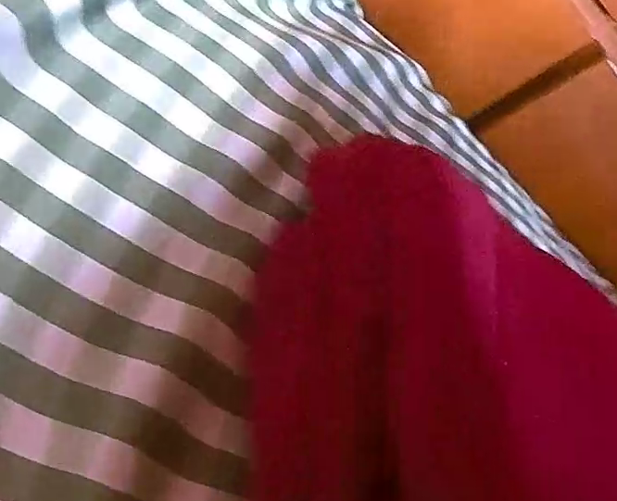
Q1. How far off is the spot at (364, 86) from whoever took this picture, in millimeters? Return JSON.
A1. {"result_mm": 357}

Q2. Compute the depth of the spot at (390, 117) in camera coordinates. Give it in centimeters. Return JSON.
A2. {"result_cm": 36.6}

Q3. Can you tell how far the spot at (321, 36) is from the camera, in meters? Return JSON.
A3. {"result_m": 0.346}

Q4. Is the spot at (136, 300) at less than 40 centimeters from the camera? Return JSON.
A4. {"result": true}

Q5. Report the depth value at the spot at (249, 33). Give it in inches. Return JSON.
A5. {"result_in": 11.4}

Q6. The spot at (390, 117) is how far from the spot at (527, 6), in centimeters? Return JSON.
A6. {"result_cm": 16.7}

